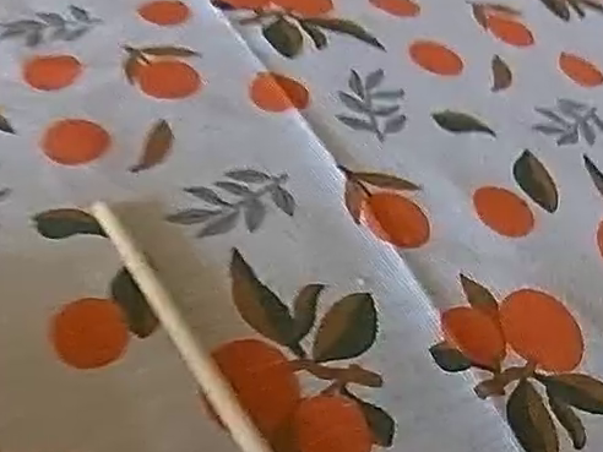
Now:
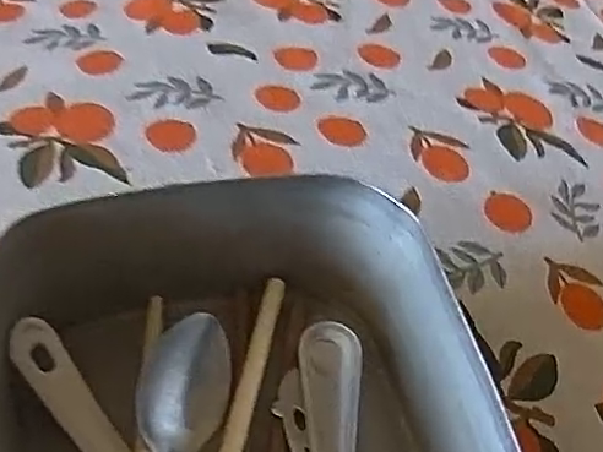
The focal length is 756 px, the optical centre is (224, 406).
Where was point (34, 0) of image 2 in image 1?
out of view
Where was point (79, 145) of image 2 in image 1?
out of view
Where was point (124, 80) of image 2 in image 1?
out of view
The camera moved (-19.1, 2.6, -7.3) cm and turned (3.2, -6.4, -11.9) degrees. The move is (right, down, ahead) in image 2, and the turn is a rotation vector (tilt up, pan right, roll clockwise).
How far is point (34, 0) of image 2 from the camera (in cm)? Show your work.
Match in image 1: out of view, so can't triangulate
Estimated depth ~ 34.3 cm
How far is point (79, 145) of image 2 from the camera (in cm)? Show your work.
Match in image 1: out of view, so can't triangulate
Estimated depth ~ 28.6 cm
